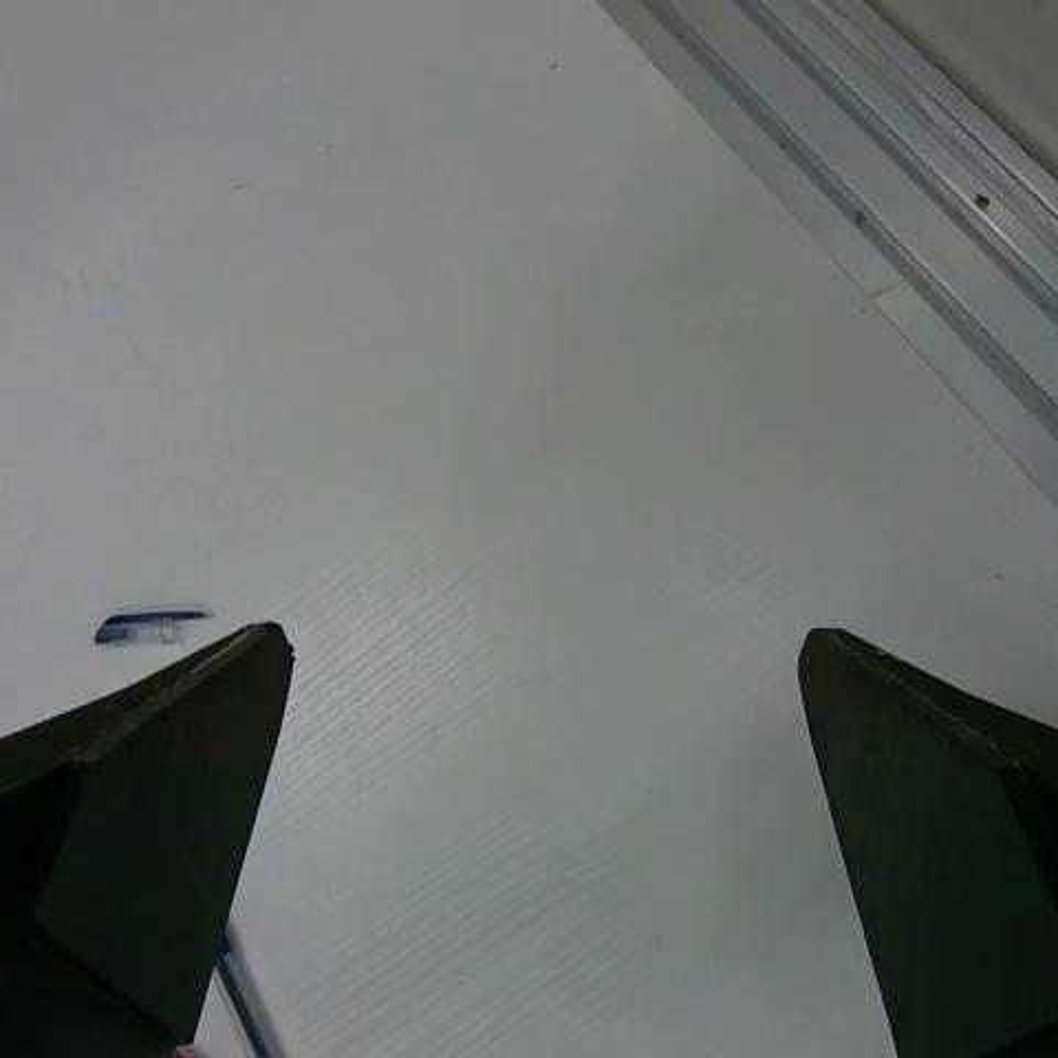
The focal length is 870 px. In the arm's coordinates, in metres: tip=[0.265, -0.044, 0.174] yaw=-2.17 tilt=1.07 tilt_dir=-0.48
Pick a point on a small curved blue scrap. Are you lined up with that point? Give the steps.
Small curved blue scrap: pixel (142, 627)
Spot straight below the gripper: (645, 677)
Error right in the image ≈ -0.212 m
Error up in the image ≈ 0.021 m
Image right, in the arm's axes = (cos(yaw), sin(yaw)) = (cos(-2.17), sin(-2.17)) = (-0.564, -0.826)
Image up, in the arm's axes = (-sin(yaw), cos(yaw)) = (0.826, -0.564)
Move = error right · image right + error up · image up = -0.212 · (-0.564, -0.826) + 0.021 · (0.826, -0.564) = (0.137, 0.163) m
Target = tip + move = (0.265, -0.044) + (0.137, 0.163) = (0.402, 0.119) m
Length of the move = √(0.137² + 0.163²) = 0.213 m
Lined up (within 0.02 m)? 0.213 ≥ 0.02, so no
